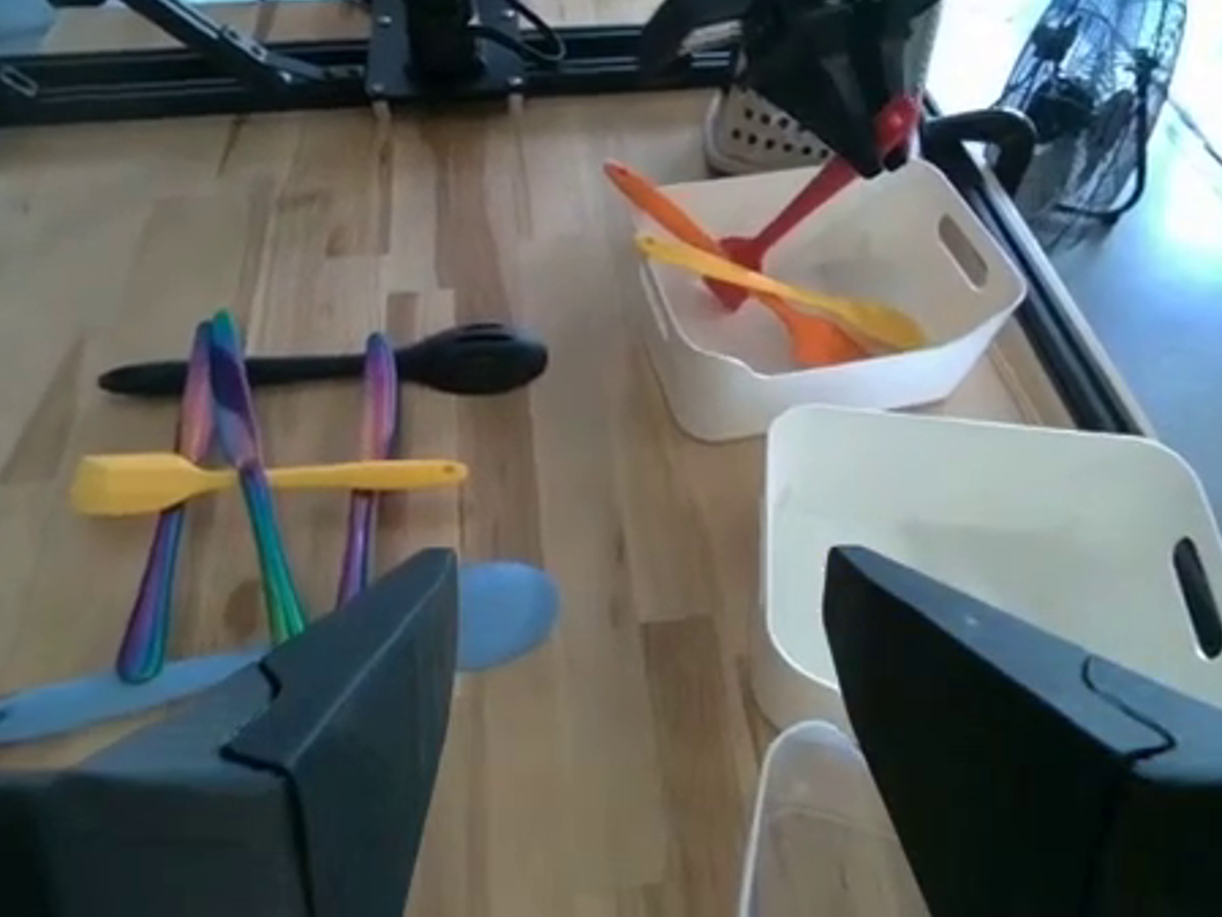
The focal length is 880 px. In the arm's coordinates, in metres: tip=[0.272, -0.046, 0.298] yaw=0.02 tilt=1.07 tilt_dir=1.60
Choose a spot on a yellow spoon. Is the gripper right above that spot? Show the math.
Yellow spoon: at (123, 482)
Where the gripper would land: below the image
Error right in the image ≈ -0.247 m
Error up in the image ≈ 0.217 m
Image right, in the arm's axes = (cos(yaw), sin(yaw)) = (cos(0.02), sin(0.02)) = (1.000, 0.020)
Image up, in the arm's axes = (-sin(yaw), cos(yaw)) = (-0.020, 1.000)
Move = error right · image right + error up · image up = -0.247 · (1.000, 0.020) + 0.217 · (-0.020, 1.000) = (-0.251, 0.212) m
Target = tip + move = (0.272, -0.046) + (-0.251, 0.212) = (0.021, 0.166) m
Length of the move = √((-0.251)² + 0.212²) = 0.329 m
Lined up (within 0.02 m)? 0.329 ≥ 0.02, so no
